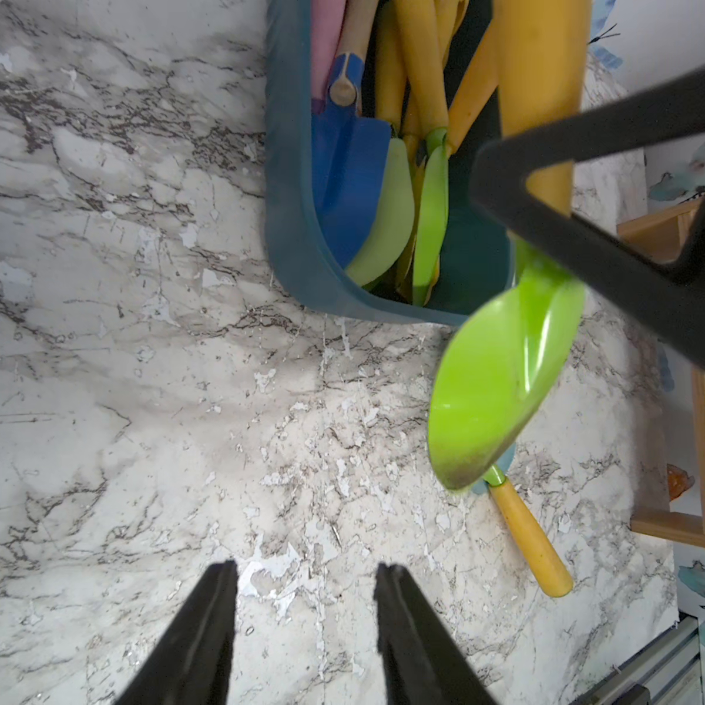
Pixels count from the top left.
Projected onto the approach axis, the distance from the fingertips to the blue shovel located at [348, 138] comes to 0.187 metres.
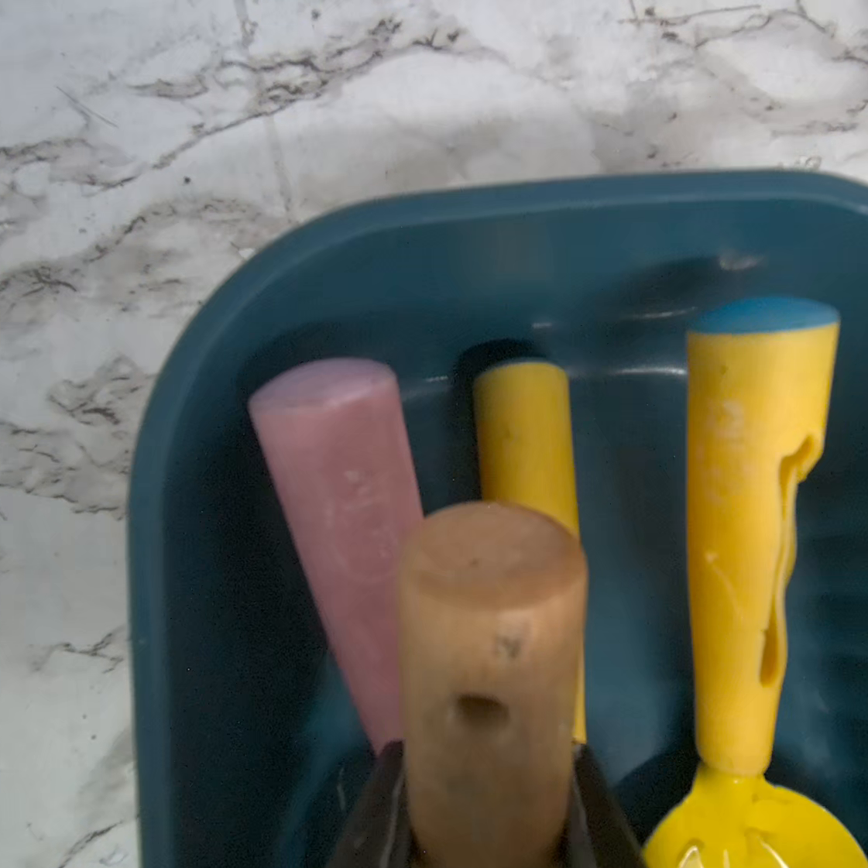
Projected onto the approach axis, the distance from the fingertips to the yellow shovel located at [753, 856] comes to 0.014 metres.
